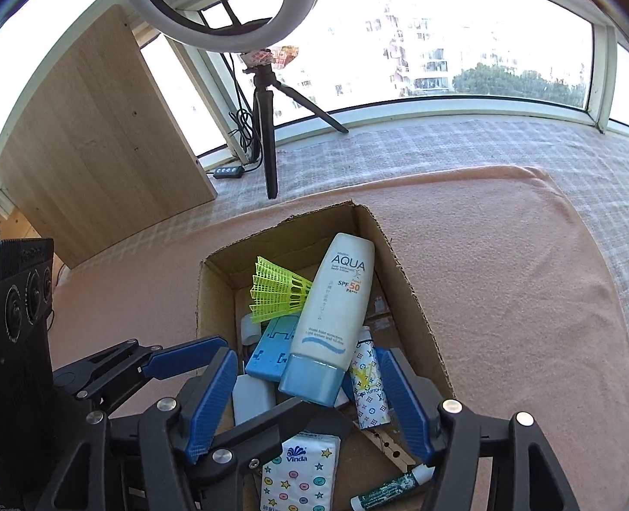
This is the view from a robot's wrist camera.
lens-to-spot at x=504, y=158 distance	317 mm
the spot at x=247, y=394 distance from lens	195 mm
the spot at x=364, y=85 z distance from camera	420 mm
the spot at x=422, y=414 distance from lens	66 mm
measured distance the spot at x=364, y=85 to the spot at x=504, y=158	274 mm
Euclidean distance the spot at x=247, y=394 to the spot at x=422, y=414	170 mm
